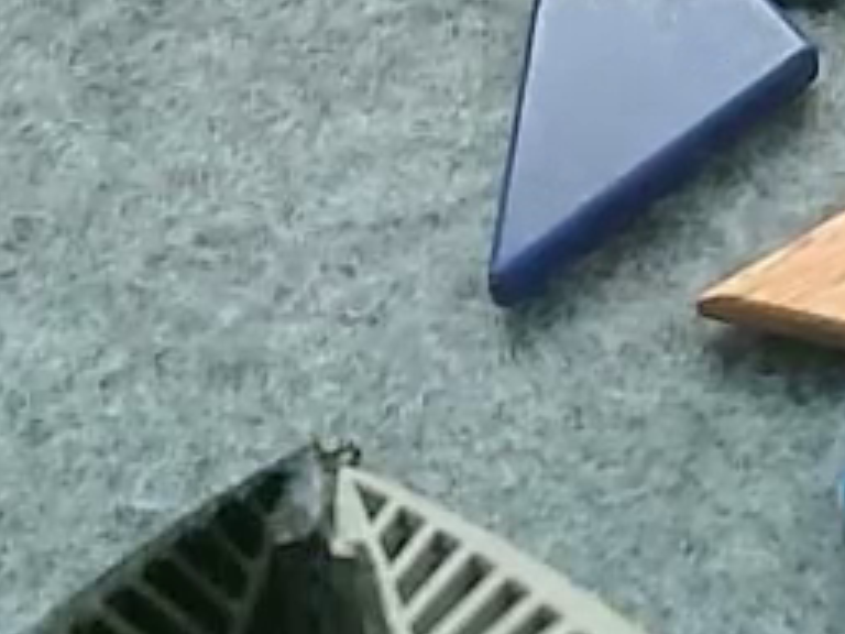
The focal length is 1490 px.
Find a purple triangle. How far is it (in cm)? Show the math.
Location: (632, 57)
Opposite edges: (525, 53), (792, 98)
Span in the image = √((792 − 525)² + (98 − 53)²) = 271 px
Real span ≈ 3.1 cm
Distance = focal length × real span ÷ span in the image = 1490 × 3.1 ÷ 271 = 17.0 cm
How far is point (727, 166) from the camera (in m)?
0.175
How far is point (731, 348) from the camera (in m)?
0.168
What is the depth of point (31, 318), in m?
0.192
